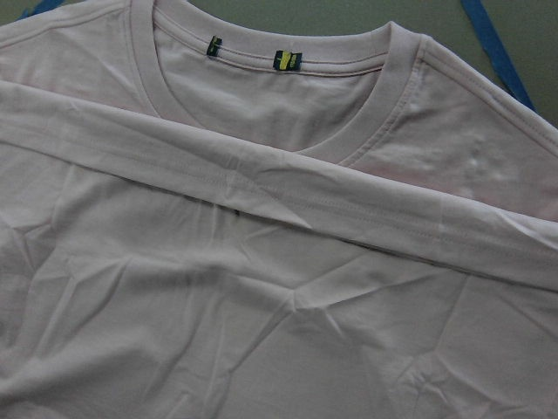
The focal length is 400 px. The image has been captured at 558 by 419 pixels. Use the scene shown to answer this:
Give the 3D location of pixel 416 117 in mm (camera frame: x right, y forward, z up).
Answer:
(80, 237, 53)

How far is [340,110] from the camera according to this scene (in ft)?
0.810

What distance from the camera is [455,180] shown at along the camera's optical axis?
23.4 cm

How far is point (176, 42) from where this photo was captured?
269 millimetres

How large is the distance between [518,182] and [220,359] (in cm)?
21.3

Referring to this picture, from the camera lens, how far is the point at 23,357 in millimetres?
301

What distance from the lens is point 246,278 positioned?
0.262m

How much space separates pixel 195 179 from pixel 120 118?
69 mm

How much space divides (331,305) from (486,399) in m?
0.103

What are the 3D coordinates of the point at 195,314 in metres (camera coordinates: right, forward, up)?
(-0.057, 0.271, -0.072)

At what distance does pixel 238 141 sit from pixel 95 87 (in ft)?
0.368

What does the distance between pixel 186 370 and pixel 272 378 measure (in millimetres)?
61

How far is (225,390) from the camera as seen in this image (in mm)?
268

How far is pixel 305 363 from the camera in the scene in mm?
255

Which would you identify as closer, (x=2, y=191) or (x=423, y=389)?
(x=423, y=389)

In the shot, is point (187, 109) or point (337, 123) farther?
point (187, 109)

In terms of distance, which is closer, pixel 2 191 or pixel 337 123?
pixel 337 123

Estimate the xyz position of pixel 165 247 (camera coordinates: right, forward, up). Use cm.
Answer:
(-7.8, 27.5, -2.7)

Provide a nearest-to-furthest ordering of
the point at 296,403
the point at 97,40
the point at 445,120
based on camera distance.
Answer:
1. the point at 445,120
2. the point at 296,403
3. the point at 97,40

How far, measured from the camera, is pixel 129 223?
0.280m

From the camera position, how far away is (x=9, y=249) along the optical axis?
0.301 meters

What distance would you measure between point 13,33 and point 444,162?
315 millimetres

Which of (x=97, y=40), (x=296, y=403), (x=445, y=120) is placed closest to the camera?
(x=445, y=120)
